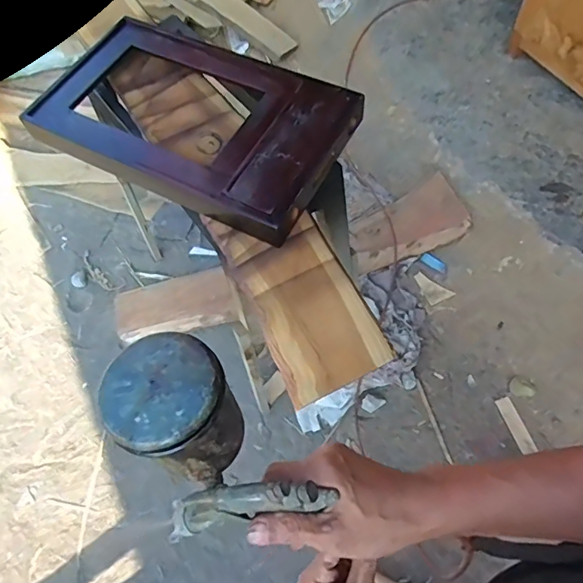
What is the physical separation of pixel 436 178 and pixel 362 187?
0.805ft

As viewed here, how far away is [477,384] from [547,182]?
2.192 feet

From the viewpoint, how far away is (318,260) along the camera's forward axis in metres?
0.752

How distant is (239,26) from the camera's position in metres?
1.976

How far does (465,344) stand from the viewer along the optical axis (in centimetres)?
146.7

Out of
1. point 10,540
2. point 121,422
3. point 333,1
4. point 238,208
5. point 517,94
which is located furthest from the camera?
point 333,1

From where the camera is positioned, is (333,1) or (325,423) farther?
(333,1)

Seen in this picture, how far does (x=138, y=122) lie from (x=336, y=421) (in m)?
0.922

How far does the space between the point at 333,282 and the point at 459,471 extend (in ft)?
1.274

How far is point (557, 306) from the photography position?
145.1 centimetres

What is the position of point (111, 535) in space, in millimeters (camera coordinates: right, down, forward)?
(-461, 623, 1278)

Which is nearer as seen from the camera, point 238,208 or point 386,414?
point 238,208

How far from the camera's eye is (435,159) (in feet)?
5.531

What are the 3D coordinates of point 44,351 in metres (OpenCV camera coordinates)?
(-0.755, 0.183, 1.529)

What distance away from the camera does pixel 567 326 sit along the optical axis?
1431 millimetres

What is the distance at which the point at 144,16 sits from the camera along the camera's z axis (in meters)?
1.054

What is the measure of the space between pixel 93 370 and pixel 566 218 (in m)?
1.491

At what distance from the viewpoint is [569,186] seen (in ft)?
5.015

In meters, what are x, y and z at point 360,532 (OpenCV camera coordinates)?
(0.050, 0.177, 0.366)

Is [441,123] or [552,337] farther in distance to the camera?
[441,123]

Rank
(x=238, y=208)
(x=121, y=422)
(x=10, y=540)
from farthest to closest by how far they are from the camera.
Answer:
(x=10, y=540) > (x=238, y=208) > (x=121, y=422)

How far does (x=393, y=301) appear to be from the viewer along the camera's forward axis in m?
1.515

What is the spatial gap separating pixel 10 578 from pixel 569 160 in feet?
6.450
